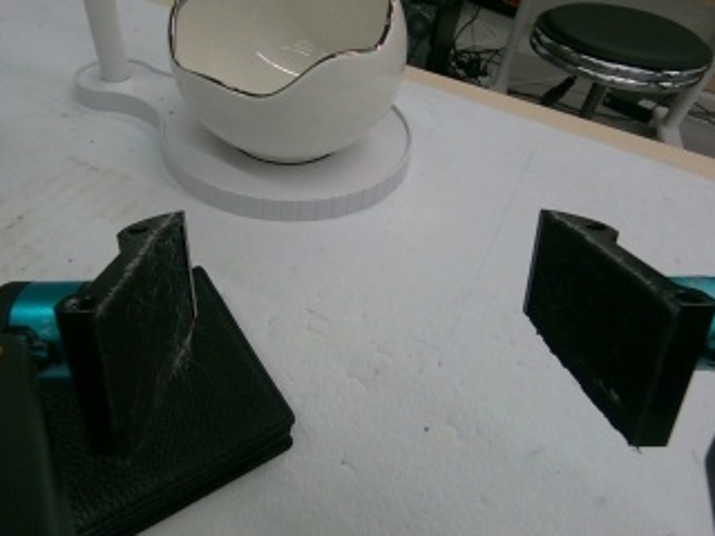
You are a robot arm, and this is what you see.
How far is point (237, 94) from where the picture was taken? Report lengths in cm. Point (237, 94) has a depth from the camera of 23 cm.
depth check: point (345, 132) vs the black wallet at (206, 391), which is farther Of point (345, 132) and the black wallet at (206, 391), the more distant from the viewpoint is point (345, 132).
Depth ordering question: point (586, 416) in front of point (237, 249) relative to the camera? yes
Is point (651, 284) farther from the camera than point (463, 429), or is it the other way around? Looking at point (651, 284) and point (463, 429), the one further back is point (463, 429).
need distance the black wallet at (206, 391) to point (651, 284)
Report lengths in cm. The distance from the black wallet at (206, 391) to point (651, 284) is 15 cm.
Range to point (506, 387)? Report lengths in cm. The z-distance from the camera to point (506, 387) is 22 cm.
